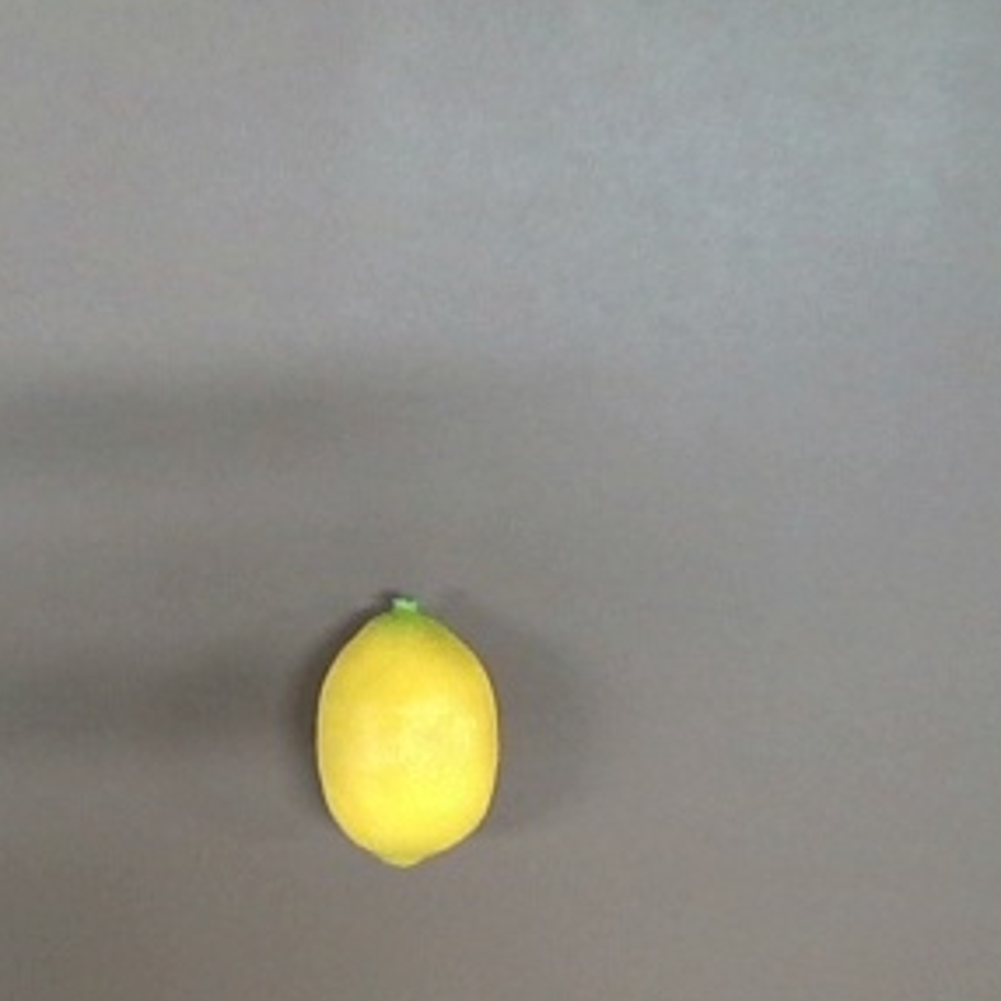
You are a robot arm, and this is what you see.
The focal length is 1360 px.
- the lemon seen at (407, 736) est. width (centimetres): 7.4
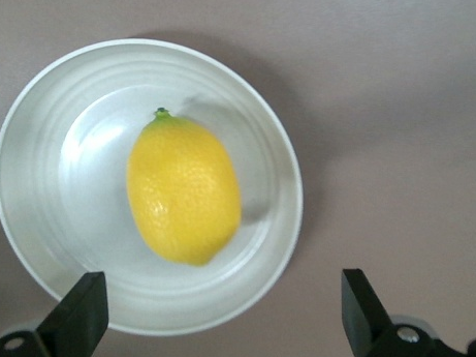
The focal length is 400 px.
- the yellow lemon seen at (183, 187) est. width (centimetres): 6.8
